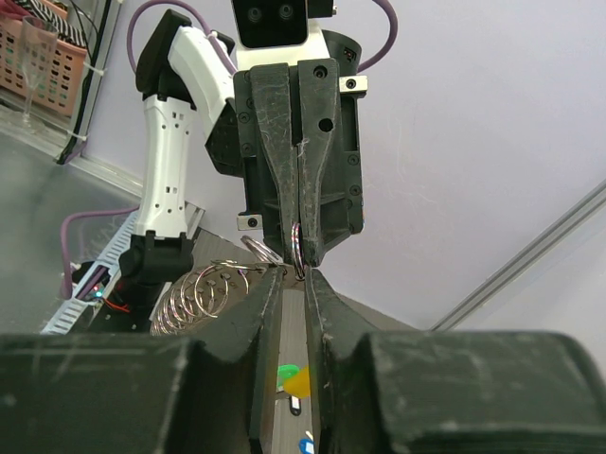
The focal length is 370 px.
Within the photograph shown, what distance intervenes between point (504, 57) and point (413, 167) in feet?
0.84

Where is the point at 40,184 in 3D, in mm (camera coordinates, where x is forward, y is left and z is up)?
(674, 472, 85)

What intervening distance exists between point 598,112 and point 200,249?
84.4 centimetres

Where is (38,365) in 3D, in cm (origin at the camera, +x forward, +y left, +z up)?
(3.3, 2.3, -1.2)

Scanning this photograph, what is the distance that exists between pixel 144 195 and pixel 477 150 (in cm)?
65.7

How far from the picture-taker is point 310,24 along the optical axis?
0.737ft

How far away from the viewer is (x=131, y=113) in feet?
2.43

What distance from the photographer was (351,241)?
90.9cm

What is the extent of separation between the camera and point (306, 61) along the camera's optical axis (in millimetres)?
202

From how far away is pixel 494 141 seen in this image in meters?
0.76

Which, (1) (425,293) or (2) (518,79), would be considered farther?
(1) (425,293)

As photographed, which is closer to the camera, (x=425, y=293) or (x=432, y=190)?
(x=432, y=190)

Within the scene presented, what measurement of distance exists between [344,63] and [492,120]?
590mm

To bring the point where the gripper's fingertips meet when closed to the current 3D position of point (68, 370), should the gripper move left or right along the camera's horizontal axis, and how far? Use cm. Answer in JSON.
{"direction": "left", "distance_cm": 1.8}

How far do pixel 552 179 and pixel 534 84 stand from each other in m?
0.22

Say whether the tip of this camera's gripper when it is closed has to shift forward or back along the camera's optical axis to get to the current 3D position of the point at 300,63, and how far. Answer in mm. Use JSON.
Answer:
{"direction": "forward", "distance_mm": 53}

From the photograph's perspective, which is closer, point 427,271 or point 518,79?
point 518,79

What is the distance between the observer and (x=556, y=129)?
2.444ft

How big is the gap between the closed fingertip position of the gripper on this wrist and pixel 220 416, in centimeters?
9.7

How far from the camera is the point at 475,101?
0.72 metres

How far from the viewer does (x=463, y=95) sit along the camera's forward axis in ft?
2.35

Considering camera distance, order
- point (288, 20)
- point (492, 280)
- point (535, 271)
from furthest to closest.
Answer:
point (492, 280) → point (535, 271) → point (288, 20)

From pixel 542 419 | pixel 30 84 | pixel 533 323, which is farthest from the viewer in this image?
pixel 533 323

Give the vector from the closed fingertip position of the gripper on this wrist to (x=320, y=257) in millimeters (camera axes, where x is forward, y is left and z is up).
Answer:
(8, -12, 7)

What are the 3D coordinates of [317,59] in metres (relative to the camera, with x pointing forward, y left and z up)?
(0.203, -0.011, 0.095)

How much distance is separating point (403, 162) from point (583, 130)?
0.36 m

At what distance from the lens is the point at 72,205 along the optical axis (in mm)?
679
